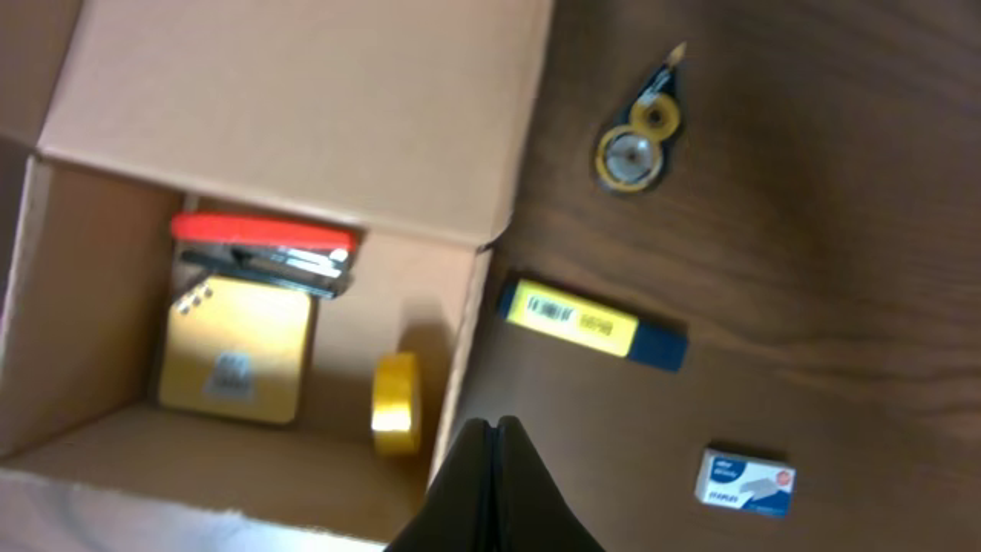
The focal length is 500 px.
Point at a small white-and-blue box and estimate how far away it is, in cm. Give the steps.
Pixel: (744, 483)
Edges: (699, 475), (791, 492)
Apparent span = sqrt((791 - 699)^2 + (492 - 475)^2) = 94 px
Actual span ≈ 5.6 cm
Depth = focal length * actual span / apparent span = 500 * 5.6 / 94 = 29.8 cm
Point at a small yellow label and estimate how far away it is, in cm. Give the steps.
Pixel: (549, 312)
Edges: (513, 299), (631, 338)
Apparent span = sqrt((631 - 513)^2 + (338 - 299)^2) = 124 px
Actual span ≈ 7.4 cm
Depth = focal length * actual span / apparent span = 500 * 7.4 / 124 = 29.8 cm
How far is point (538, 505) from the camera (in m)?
0.061
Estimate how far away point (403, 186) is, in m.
0.208
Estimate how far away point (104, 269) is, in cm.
24.7
